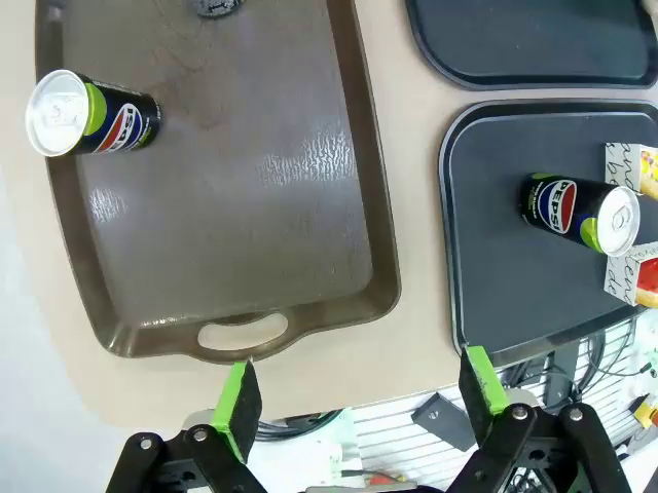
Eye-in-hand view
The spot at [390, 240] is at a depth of 12.2 inches.
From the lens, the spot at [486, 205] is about 12.7 inches away.
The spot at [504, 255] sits 13.2 inches from the camera.
